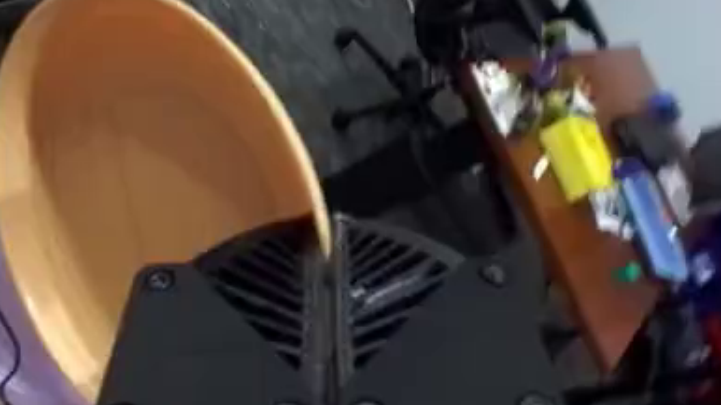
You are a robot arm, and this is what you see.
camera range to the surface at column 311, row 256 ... 17.1 cm
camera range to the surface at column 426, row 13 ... 230.2 cm
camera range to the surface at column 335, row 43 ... 267.0 cm
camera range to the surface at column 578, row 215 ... 158.8 cm
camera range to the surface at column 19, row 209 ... 24.0 cm
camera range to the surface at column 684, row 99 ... 315.1 cm
